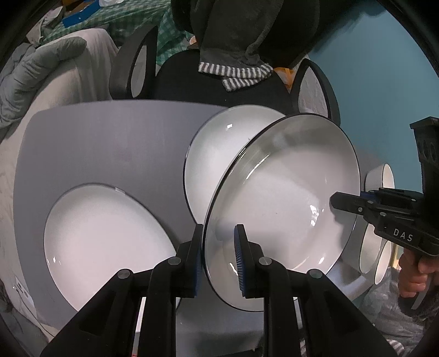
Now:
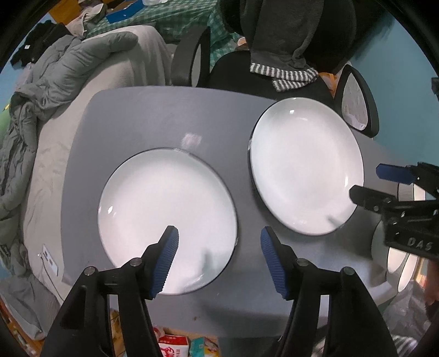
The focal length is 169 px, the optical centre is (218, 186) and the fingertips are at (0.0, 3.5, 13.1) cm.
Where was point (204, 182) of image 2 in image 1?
[140, 219]
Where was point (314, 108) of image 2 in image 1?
[258, 115]
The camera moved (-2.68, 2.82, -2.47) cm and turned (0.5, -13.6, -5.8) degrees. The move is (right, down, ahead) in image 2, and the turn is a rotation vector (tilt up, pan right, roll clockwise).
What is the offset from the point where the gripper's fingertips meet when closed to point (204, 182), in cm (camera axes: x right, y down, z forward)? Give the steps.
Same point in image 1: (140, 219)
Lens distortion: small
Without the rotation = (140, 219) rotated by (-0.5, 13.6, 5.8) degrees = (182, 212)
Shift in y = 212 - 182 = 30 px
Pixels from centre = 212 - 186 = 26 px
Depth = (focal length · move down - pixels from centre · move ahead) / shift = (169 · 2.82 - 26 · (-2.47)) / 30 = (476.58 - (-64.22)) / 30 = 540.8 / 30 = 18.0 cm
Right of the camera = (x - centre x) · depth / focal length = (204 - 218) · 18.0 / 169 = -1.5 cm
Down from the camera = (y - centre y) · depth / focal length = (182 - 186) · 18.0 / 169 = -0.4 cm
From the fingertips = (right, down, depth) - fingertips = (-1.5, -0.4, 18.0) - (0.0, 3.5, 13.1) = (-1.5, -3.9, 4.9) cm
Would the fingertips close on that exact spot? no
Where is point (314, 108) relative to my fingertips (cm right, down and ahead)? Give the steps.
Same point in image 1: (258, 115)
Lens distortion: too large to triangulate
Depth ≈ 17.8 cm
Right of the camera ≈ 12.5 cm
Down from the camera ≈ -10.2 cm
From the fingertips = (right, down, depth) - fingertips = (12.5, -10.2, 17.8) - (0.0, 3.5, 13.1) = (12.5, -13.7, 4.7) cm
Would the fingertips close on that exact spot? no
